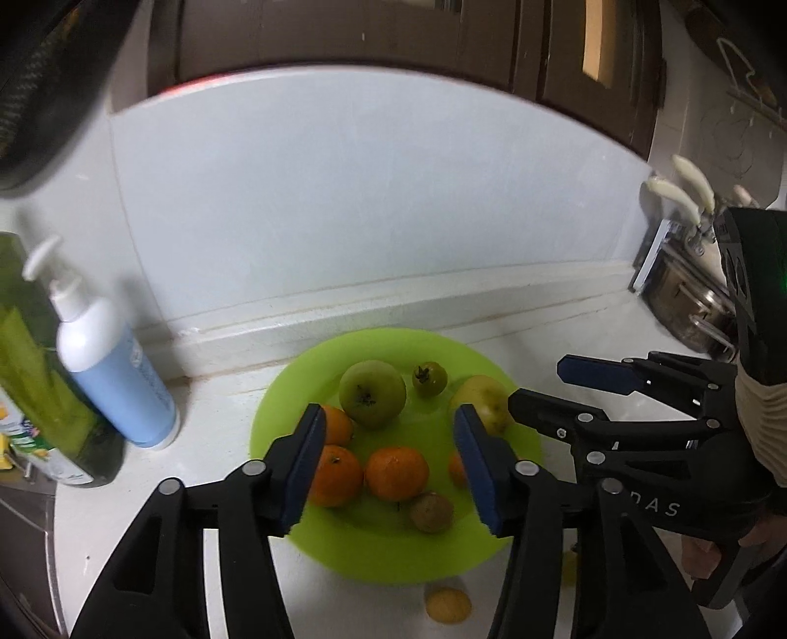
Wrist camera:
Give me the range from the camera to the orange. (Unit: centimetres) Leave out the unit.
16.7
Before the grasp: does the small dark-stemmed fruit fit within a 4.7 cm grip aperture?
yes
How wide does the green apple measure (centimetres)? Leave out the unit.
5.0
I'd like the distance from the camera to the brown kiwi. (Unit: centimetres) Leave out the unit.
15.9
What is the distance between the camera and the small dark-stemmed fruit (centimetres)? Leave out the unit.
24.0
